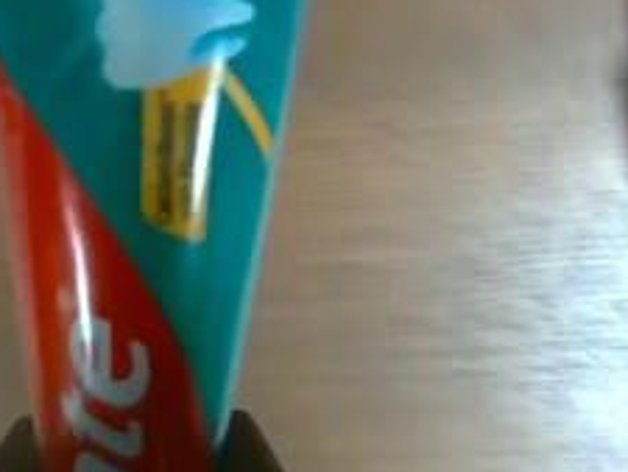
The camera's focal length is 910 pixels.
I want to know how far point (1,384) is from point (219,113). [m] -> 0.221 meters.
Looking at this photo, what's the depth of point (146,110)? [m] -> 0.064 meters.
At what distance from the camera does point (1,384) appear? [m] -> 0.263 meters.
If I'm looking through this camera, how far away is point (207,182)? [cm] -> 6.7 centimeters.
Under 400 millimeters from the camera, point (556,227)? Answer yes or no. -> Yes.
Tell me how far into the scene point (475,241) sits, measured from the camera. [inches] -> 9.9 inches.
